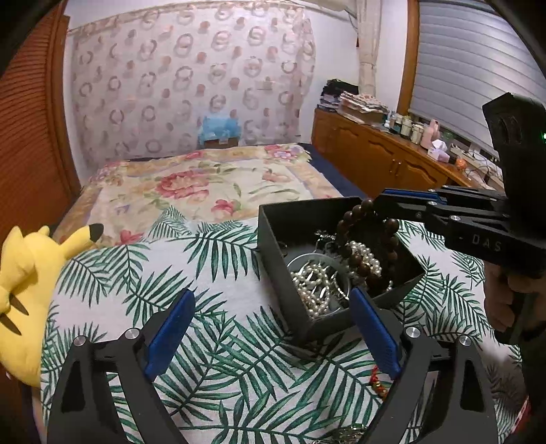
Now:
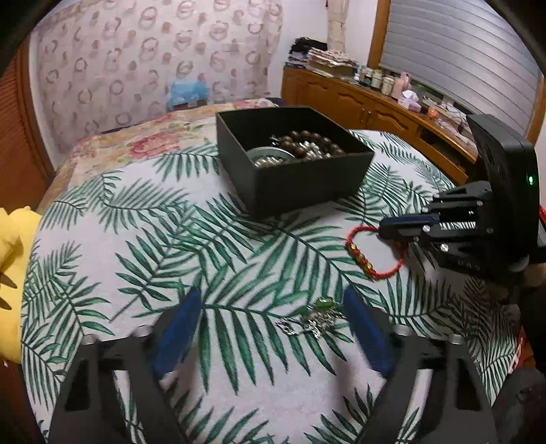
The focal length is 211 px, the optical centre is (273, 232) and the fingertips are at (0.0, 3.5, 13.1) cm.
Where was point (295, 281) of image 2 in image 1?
[331, 408]
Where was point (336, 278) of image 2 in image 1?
[367, 403]
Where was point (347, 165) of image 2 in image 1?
[399, 293]
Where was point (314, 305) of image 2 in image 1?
[345, 429]
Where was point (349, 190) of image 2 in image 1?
[392, 305]
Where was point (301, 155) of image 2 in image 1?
[349, 259]
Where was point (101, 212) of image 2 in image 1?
[127, 300]
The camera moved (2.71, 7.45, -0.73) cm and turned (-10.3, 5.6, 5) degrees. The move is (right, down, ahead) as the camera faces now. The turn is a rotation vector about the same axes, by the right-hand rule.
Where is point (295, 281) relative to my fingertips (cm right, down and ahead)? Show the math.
Same point in image 1: (331, 408)
Lens distortion: too large to triangulate
Estimated depth ~ 15.0 cm
Right of the camera = (x - centre x) * depth / focal length = (295 - 273) * 15.0 / 211 = 1.6 cm
Down from the camera = (y - centre y) * depth / focal length = (281 - 232) * 15.0 / 211 = 3.5 cm
Offset = (right, down, depth) - fingertips = (1.6, 3.5, 15.0) - (0.0, 3.5, 13.1) = (1.6, 0.0, 1.9) cm
Between the fingers? no
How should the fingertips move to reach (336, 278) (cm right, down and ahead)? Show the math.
Same point in image 1: (367, 403)
Lens distortion: too large to triangulate
Estimated depth ~ 15.4 cm
Right of the camera ~ 4.9 cm
Down from the camera ~ 3.6 cm
Offset = (right, down, depth) - fingertips = (4.9, 3.6, 15.4) - (0.0, 3.5, 13.1) = (4.9, 0.1, 2.3) cm
Between the fingers? no
